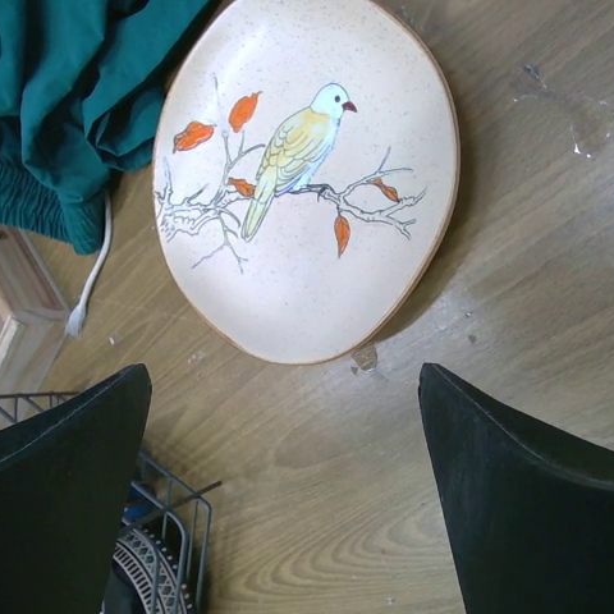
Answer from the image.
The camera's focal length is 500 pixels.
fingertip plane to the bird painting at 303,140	0.17m
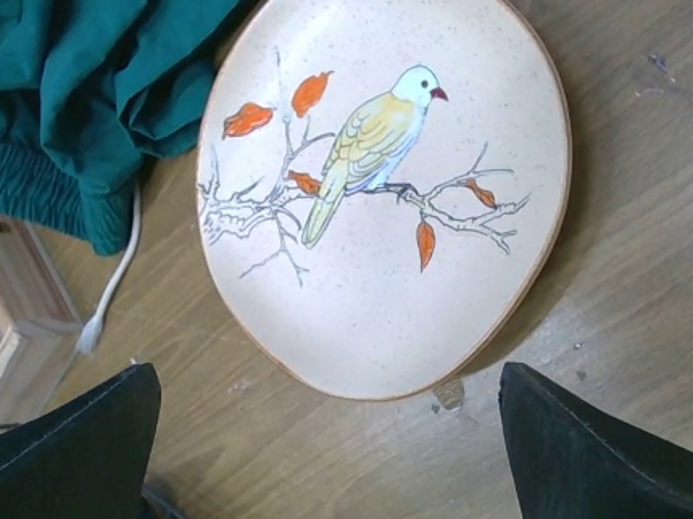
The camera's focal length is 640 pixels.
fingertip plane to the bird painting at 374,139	0.17m
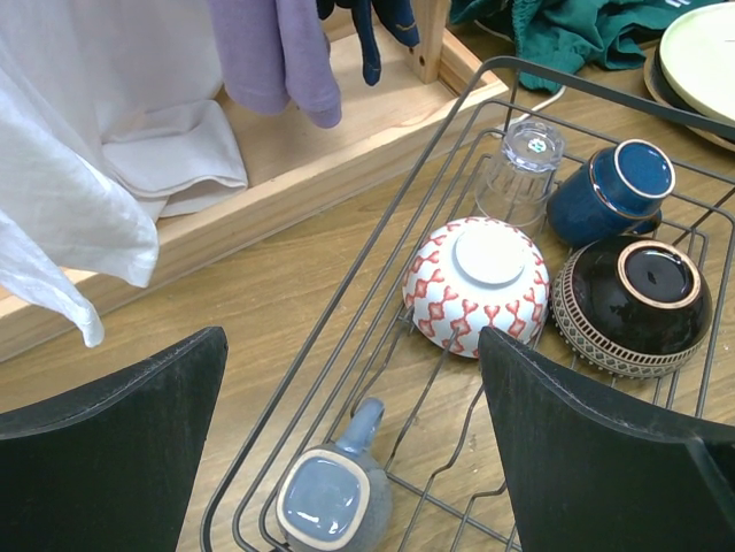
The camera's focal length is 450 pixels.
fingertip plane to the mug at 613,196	0.17m
